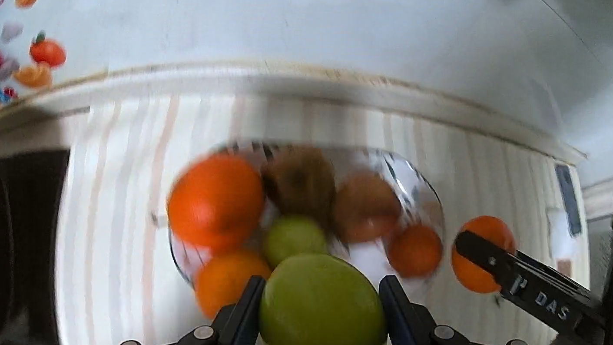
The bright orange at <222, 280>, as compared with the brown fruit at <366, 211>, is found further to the left in the image.
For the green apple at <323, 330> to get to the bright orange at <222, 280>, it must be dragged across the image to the left.
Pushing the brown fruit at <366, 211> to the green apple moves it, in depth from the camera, closer
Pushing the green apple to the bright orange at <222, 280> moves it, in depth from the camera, farther
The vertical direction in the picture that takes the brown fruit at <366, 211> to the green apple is down.
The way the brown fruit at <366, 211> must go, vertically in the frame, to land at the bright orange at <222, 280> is down.
